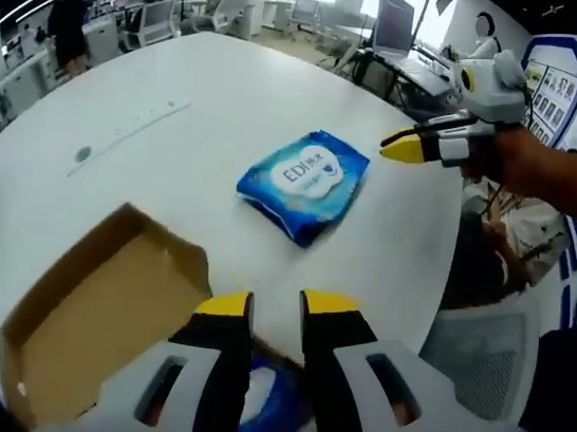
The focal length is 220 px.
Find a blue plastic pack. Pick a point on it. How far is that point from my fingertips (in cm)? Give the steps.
Where the fingertips would meet: at (273, 278), depth ≈ 12.4 cm
Blue plastic pack: at (303, 186), depth ≈ 27.2 cm
Ahead = object depth − fingertip depth = 27.2 − 12.4 = 14.8 cm
Right of the fingertips ≈ 3.4 cm
Down from the fingertips ≈ -5.8 cm
Straight-line distance = √(ahead² + right² + down²) = √(14.8² + 3.4² + (-5.8)²) = 16.3 cm
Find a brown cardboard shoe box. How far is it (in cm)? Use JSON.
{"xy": [132, 281], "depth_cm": 18.6}
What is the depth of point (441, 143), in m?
0.172
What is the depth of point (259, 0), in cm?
271.4
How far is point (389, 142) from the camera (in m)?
0.233
